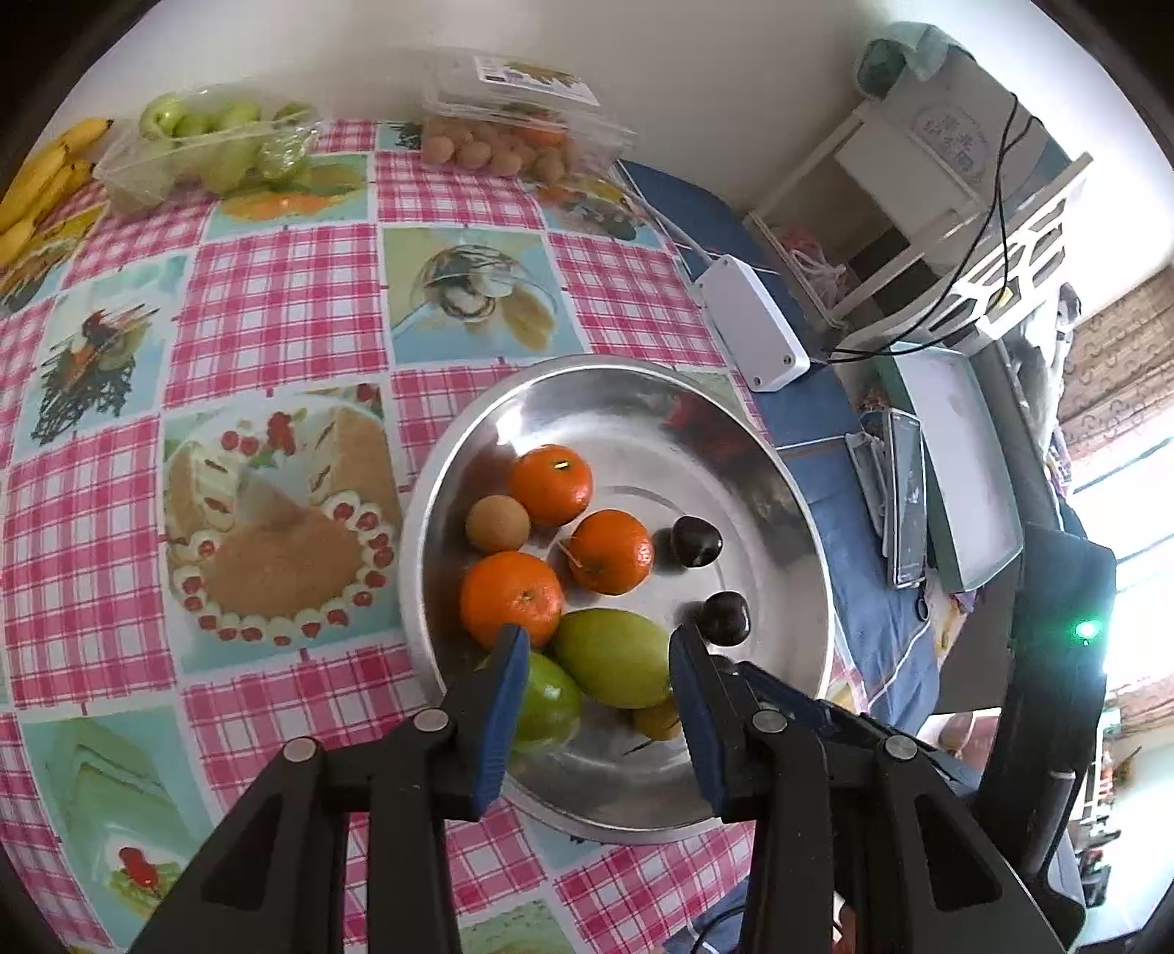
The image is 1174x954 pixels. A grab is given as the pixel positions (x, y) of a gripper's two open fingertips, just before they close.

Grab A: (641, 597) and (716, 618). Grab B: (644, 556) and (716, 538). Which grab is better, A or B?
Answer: B

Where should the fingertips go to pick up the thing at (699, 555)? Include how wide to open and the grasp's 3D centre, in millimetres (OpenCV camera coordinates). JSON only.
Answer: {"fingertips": [[682, 513], [696, 580]], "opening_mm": 38, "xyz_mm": [52, 16, 243]}

